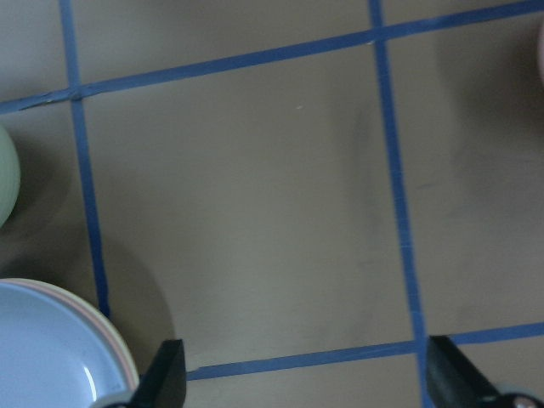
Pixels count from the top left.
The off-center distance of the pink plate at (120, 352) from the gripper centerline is 0.127 m to the left.
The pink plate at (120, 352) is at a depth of 0.294 m.
